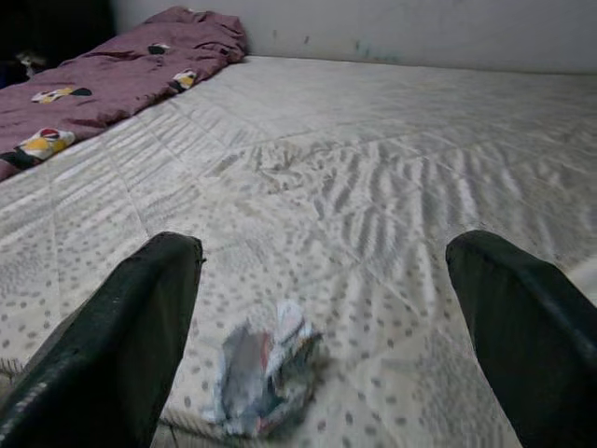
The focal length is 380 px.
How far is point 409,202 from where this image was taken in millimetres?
534

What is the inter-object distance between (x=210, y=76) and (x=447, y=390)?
3.537ft

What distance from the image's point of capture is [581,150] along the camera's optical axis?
0.694 metres

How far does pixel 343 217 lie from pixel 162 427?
31.6cm

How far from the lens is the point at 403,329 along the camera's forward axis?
0.340 m

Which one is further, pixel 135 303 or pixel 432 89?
pixel 432 89

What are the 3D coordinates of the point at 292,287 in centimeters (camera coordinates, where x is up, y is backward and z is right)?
(-6.8, -38.6, -0.6)

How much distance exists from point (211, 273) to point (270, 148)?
1.132 feet

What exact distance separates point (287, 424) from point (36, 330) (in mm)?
242

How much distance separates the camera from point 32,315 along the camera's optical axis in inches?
13.95

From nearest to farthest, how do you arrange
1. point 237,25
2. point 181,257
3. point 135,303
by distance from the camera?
1. point 135,303
2. point 181,257
3. point 237,25

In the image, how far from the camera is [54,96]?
903mm

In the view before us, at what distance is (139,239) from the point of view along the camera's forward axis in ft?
1.497

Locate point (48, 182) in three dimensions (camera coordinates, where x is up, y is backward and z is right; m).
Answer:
(0.057, -0.586, -0.384)

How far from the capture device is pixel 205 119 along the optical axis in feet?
2.698

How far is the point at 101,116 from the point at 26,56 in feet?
2.542

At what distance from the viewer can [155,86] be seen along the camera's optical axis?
96.6cm

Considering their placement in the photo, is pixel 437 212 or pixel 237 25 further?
pixel 237 25

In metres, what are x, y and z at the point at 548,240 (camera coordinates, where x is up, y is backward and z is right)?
(-0.025, -0.462, 0.304)

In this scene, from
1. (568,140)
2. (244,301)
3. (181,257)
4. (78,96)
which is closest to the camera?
(181,257)

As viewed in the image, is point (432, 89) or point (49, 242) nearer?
point (49, 242)

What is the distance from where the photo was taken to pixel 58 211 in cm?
51.3

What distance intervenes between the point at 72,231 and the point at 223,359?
1.032 feet
